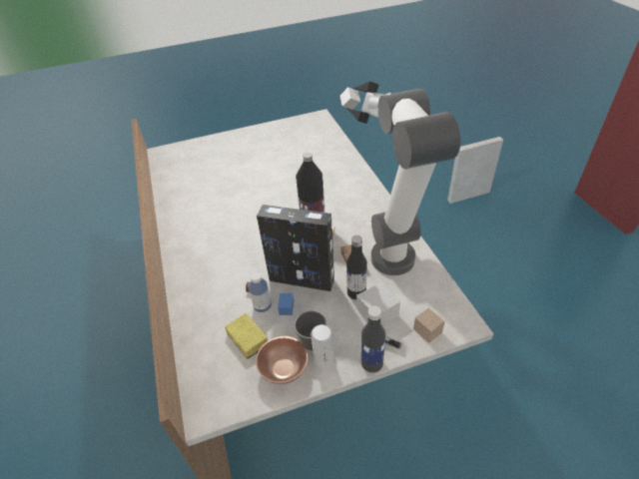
From the viewpoint of this photo, the box at [298, 246] is 4 feet away.
From the viewpoint of this photo, pixel [286, 351] is 4 feet away.
From the viewpoint of this photo, the bottle at [310, 185] is 5 feet away.
From the viewpoint of this photo, pixel [144, 338] is 7 feet away.
From the viewpoint of this photo, the can at [322, 346] is 4 feet away.
From the viewpoint of this photo, pixel [390, 101] is 4 feet away.
From the viewpoint of this photo, pixel [265, 297] is 4 feet away.
In this image, the depth of pixel [528, 321] is roughly 7 feet.
